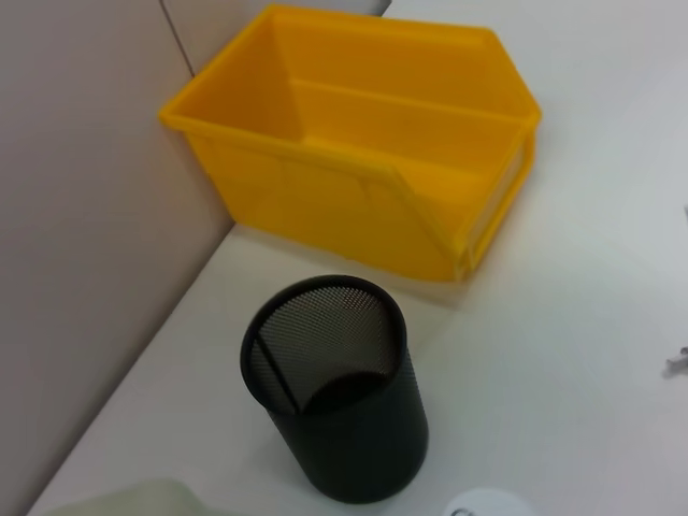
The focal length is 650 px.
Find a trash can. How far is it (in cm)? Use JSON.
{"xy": [326, 362], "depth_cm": 40.0}
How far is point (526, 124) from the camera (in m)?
0.452
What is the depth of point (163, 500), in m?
0.346
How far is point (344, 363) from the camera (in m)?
0.407
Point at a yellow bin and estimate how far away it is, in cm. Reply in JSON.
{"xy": [367, 139], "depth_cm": 54.6}
